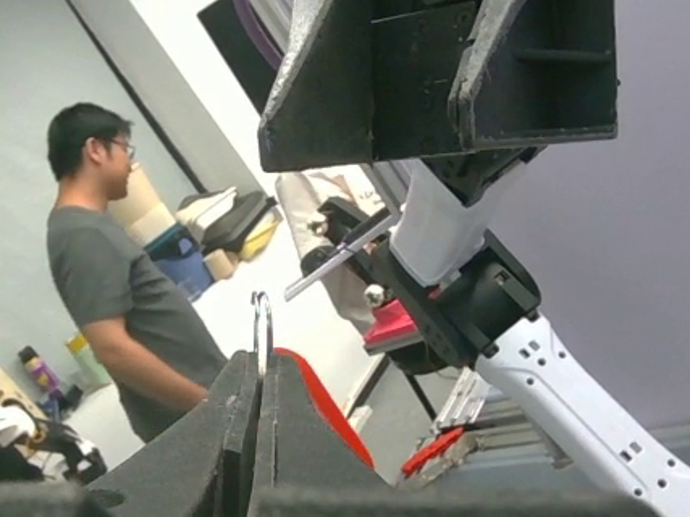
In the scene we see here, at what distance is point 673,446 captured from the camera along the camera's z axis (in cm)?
82.6

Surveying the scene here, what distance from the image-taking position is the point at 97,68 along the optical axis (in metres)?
3.148

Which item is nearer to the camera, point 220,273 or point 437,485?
point 437,485

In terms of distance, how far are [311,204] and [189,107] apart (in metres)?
1.851

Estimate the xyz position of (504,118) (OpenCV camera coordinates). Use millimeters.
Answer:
(40, -35, 180)

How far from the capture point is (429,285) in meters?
0.583

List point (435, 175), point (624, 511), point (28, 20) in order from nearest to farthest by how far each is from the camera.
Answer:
1. point (624, 511)
2. point (435, 175)
3. point (28, 20)

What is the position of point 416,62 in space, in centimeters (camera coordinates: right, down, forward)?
(2.4, -6.8, 24.7)

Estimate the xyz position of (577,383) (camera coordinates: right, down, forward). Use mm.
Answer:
(181, 99, 563)

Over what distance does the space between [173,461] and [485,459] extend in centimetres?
98.7

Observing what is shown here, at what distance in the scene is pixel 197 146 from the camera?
3.367 m

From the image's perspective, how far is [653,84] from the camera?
0.668m

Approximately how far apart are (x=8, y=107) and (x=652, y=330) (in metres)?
2.746

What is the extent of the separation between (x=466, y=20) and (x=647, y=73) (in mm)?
493

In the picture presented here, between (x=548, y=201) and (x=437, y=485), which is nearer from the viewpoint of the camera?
(x=548, y=201)

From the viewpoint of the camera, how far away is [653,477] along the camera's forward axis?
529 millimetres

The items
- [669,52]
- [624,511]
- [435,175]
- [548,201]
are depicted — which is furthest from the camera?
[548,201]

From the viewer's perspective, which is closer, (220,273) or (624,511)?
(624,511)

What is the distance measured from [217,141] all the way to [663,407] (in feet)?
8.997

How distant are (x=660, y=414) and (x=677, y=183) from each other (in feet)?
1.004

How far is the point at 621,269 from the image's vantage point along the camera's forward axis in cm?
77.8

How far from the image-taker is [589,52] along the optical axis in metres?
0.218

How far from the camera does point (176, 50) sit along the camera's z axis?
10.511 feet
